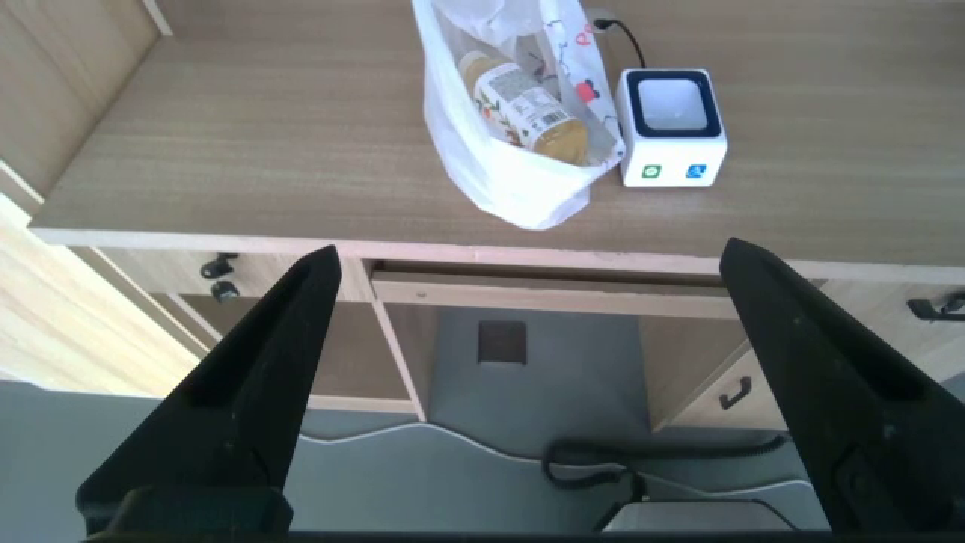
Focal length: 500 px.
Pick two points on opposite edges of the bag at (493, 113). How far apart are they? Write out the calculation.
True size: about 19.1 cm
Edges: (426, 120), (612, 101)
Size in pixels = sqrt((612 - 426)^2 + (120 - 101)^2) = 187 px
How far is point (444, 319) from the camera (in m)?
1.244
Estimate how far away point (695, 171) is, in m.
0.498
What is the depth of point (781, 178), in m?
0.531
